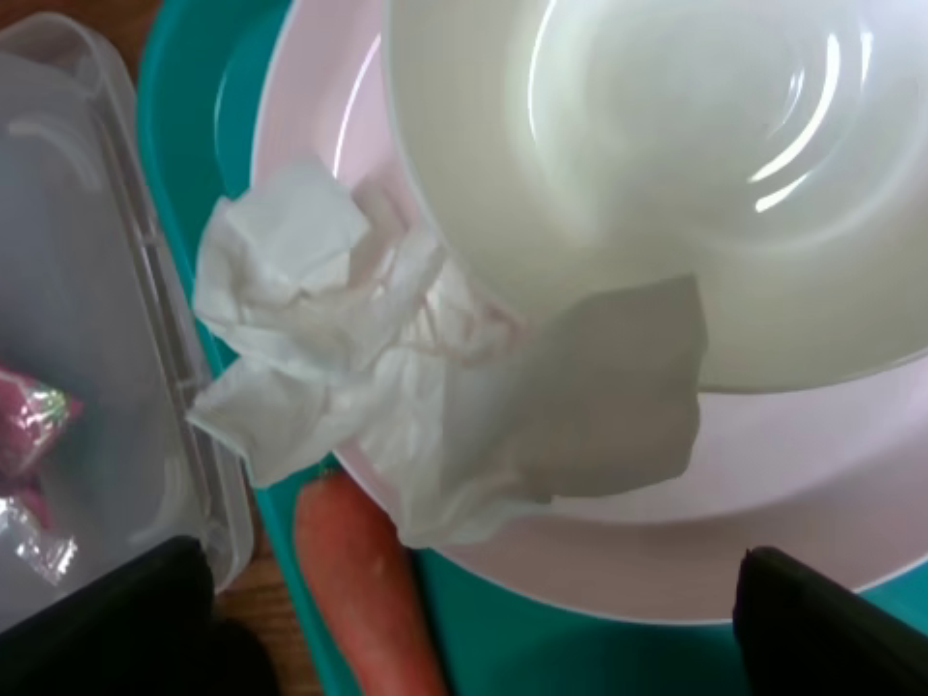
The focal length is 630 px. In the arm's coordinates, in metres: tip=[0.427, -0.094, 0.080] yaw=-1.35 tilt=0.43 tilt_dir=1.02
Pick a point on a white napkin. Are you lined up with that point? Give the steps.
White napkin: at (501, 414)
Spot straight below the gripper: (505, 520)
Offset right in the image ≈ 0.000 m
Offset up in the image ≈ 0.021 m
Image right, in the arm's axes = (cos(yaw), sin(yaw)) = (cos(-1.35), sin(-1.35)) = (0.219, -0.976)
Image up, in the arm's axes = (-sin(yaw), cos(yaw)) = (0.976, 0.219)
Move = offset right × image right + offset up × image up = 0.000 × (0.219, -0.976) + 0.021 × (0.976, 0.219) = (0.020, 0.005) m
Goal = tip + move = (0.427, -0.094) + (0.020, 0.005) = (0.447, -0.089) m
Length of the move = √(0.020² + 0.005²) = 0.021 m
Lined up (within 0.02 m)? 0.021 ≥ 0.02, so no
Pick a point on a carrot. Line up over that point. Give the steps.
Carrot: at (350, 551)
Spot straight below the gripper: (505, 520)
Offset right in the image ≈ -0.054 m
Offset up in the image ≈ -0.033 m
Image right, in the arm's axes = (cos(yaw), sin(yaw)) = (cos(-1.35), sin(-1.35)) = (0.219, -0.976)
Image up, in the arm's axes = (-sin(yaw), cos(yaw)) = (0.976, 0.219)
Move = offset right × image right + offset up × image up = -0.054 × (0.219, -0.976) + (-0.033) × (0.976, 0.219) = (-0.044, 0.045) m
Goal = tip + move = (0.427, -0.094) + (-0.044, 0.045) = (0.383, -0.049) m
Length of the move = √((-0.044)² + 0.045²) = 0.063 m
Lined up to begin with (within 0.02 m)? 0.063 ≥ 0.02, so no
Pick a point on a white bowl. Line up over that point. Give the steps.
White bowl: at (814, 151)
Spot straight below the gripper: (505, 520)
Offset right in the image ≈ 0.054 m
Offset up in the image ≈ 0.070 m
Image right, in the arm's axes = (cos(yaw), sin(yaw)) = (cos(-1.35), sin(-1.35)) = (0.219, -0.976)
Image up, in the arm's axes = (-sin(yaw), cos(yaw)) = (0.976, 0.219)
Move = offset right × image right + offset up × image up = 0.054 × (0.219, -0.976) + 0.070 × (0.976, 0.219) = (0.080, -0.037) m
Goal = tip + move = (0.427, -0.094) + (0.080, -0.037) = (0.507, -0.131) m
Length of the move = √(0.080² + (-0.037)²) = 0.088 m
Lined up to begin with (within 0.02 m)? 0.088 ≥ 0.02, so no
